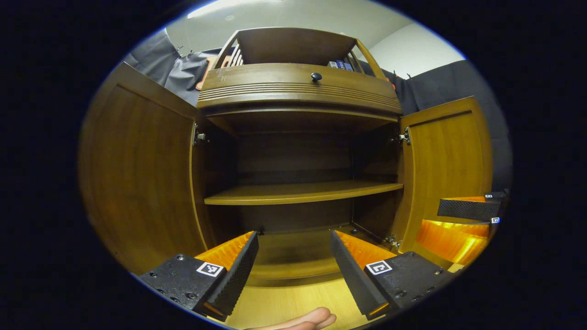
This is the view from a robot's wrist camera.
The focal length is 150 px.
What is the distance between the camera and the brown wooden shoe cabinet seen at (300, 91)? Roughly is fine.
0.27 metres or so.
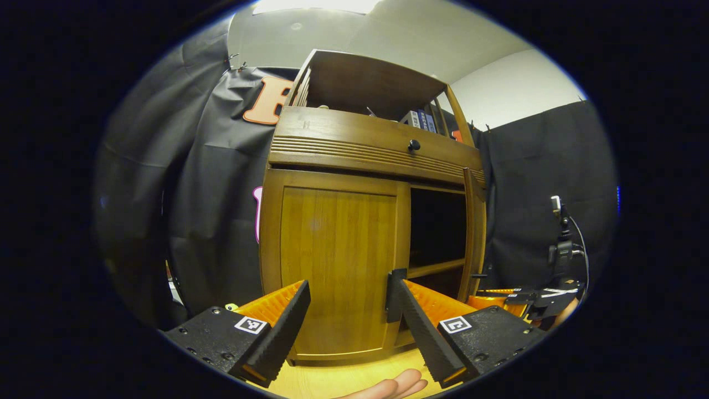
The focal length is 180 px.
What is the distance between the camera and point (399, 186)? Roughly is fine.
0.32 metres or so.
